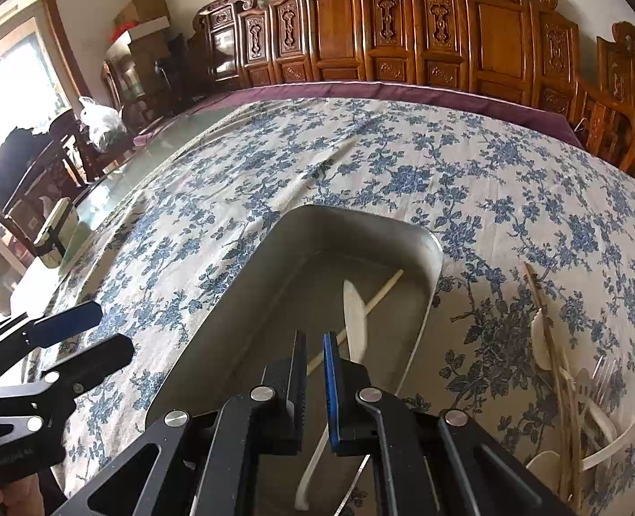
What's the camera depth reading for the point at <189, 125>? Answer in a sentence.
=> That's 0.656 m.
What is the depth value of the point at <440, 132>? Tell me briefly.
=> Looks like 0.375 m.
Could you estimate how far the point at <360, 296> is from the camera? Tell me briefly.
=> 0.213 m.
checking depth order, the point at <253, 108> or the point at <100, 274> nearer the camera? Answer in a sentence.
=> Pretty sure it's the point at <100, 274>.
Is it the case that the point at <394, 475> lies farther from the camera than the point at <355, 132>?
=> no
